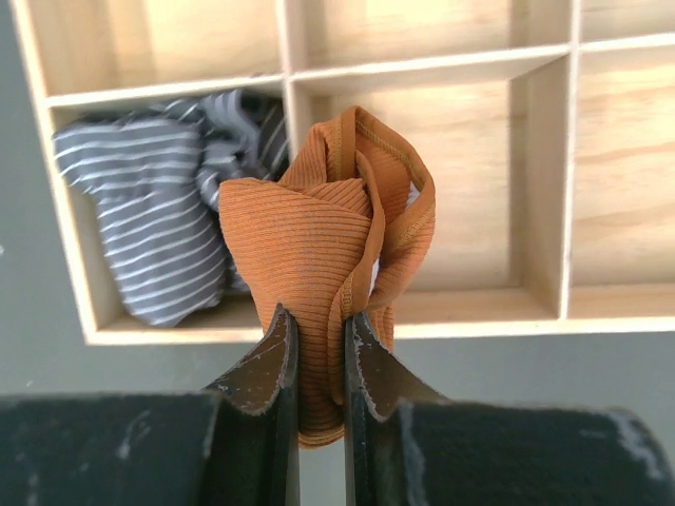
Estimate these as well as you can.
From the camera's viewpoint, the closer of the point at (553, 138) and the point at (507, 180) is the point at (553, 138).
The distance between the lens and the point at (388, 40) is 20.0 centimeters.
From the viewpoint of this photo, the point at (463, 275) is 22.2 centimeters away.
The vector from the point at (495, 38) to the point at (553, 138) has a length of 6.1 centimeters.
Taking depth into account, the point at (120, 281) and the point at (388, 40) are 17.4 centimeters apart.
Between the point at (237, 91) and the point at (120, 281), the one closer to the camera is the point at (237, 91).
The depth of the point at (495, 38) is 19.5 centimeters.
